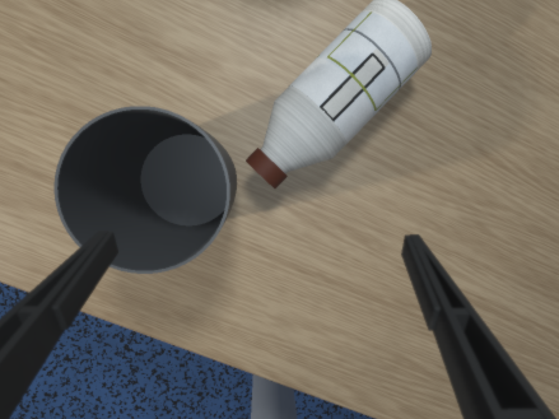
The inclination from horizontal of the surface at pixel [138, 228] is 88 degrees.
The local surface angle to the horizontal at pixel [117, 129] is 89 degrees.
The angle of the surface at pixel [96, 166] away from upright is 1 degree.
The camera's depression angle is 83 degrees.
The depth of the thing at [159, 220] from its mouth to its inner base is 11.2 centimetres.
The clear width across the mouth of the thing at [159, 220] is 7.9 centimetres.
